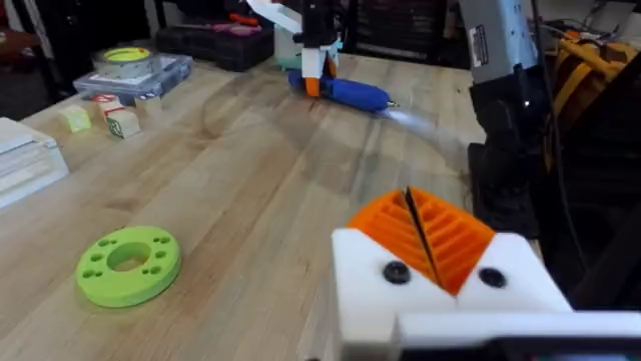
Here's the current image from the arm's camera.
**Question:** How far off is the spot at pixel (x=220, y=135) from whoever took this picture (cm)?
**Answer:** 57.2

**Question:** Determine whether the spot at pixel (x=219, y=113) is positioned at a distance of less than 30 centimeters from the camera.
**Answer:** Nope

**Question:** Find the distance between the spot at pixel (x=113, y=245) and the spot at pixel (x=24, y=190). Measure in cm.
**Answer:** 17.8

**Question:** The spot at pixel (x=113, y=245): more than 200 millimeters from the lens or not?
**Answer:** Yep

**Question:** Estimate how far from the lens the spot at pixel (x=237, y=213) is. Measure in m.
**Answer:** 0.428

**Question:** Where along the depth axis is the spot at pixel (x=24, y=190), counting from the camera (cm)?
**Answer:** 43.3

